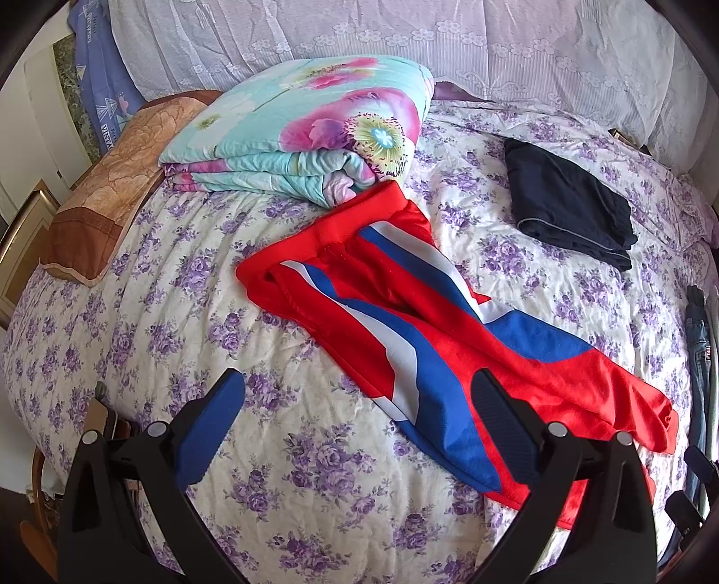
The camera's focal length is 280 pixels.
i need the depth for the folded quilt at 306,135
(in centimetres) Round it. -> 30 centimetres
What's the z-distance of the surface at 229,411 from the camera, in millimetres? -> 93 millimetres
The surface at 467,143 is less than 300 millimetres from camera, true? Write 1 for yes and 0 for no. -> 0
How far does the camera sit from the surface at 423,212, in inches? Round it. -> 14 inches
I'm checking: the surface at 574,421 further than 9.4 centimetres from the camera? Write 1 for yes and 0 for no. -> 1
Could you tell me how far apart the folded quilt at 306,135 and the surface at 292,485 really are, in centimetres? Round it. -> 38 centimetres
